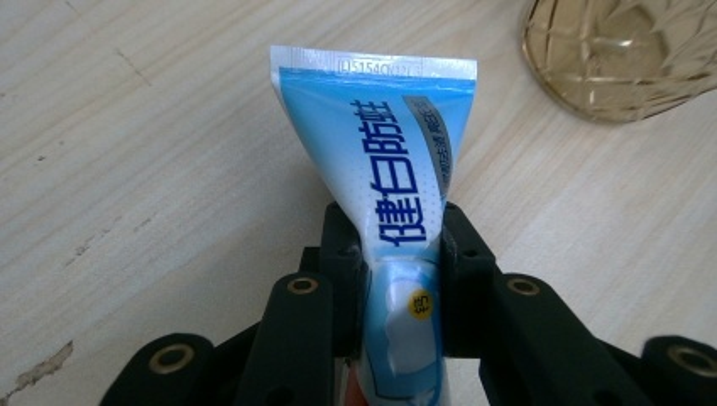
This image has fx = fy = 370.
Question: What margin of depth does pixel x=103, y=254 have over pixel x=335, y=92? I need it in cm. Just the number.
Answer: 2.6

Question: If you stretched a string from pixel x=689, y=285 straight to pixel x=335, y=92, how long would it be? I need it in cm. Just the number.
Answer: 15.2

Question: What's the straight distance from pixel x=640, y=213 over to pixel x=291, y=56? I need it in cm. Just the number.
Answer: 14.3

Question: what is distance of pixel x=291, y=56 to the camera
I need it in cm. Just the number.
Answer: 9.0

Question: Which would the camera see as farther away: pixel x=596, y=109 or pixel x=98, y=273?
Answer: pixel x=596, y=109

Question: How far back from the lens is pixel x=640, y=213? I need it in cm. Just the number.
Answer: 14.3

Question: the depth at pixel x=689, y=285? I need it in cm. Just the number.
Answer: 13.9

